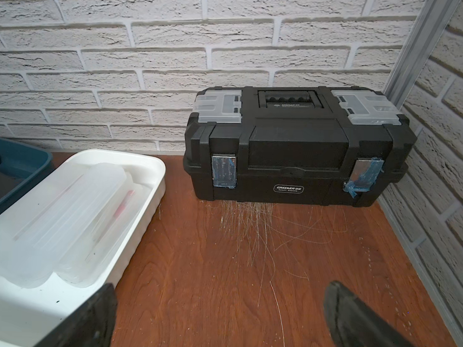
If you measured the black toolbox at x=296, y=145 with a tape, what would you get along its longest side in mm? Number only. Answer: 382
